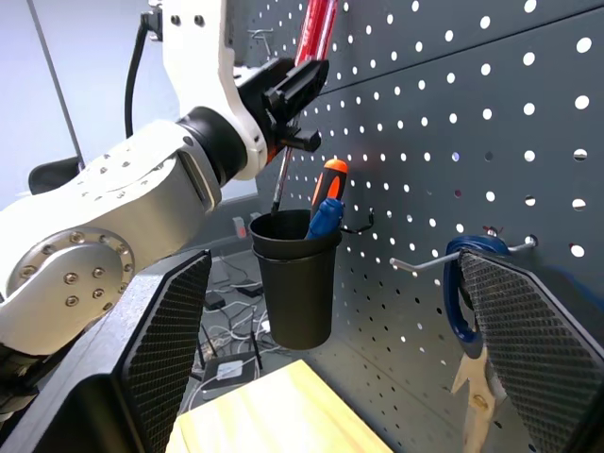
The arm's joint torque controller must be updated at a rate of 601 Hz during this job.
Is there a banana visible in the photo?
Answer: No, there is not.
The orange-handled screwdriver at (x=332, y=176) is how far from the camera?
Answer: Approximately 29.7 cm.
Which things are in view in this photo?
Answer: In view are a white robot arm, a black cup holding tools, a tool with a red handle, a perforated grey wall panel, a hanging tool with blue handles, a light yellow board, some cables and dark gripper fingers.
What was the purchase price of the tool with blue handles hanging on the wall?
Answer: The price of that tool cannot be determined from the photo.
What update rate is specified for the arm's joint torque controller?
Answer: The specified update rate is 601 Hz.
